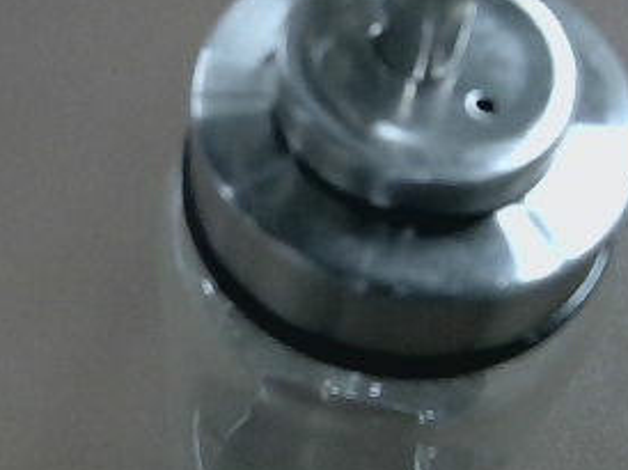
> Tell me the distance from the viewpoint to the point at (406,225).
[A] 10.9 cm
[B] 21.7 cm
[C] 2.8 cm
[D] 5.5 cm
[A] 10.9 cm
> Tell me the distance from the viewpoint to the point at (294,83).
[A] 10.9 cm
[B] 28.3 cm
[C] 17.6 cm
[A] 10.9 cm
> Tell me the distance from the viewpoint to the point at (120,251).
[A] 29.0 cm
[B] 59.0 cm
[A] 29.0 cm
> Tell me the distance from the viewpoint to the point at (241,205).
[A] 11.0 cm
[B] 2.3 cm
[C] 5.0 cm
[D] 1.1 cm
[A] 11.0 cm
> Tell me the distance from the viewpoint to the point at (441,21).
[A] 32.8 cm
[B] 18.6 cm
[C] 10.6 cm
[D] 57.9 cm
[C] 10.6 cm
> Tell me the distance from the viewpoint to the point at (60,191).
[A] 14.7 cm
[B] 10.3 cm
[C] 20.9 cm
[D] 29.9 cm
[D] 29.9 cm
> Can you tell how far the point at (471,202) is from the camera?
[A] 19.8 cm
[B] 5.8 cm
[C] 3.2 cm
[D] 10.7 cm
[D] 10.7 cm
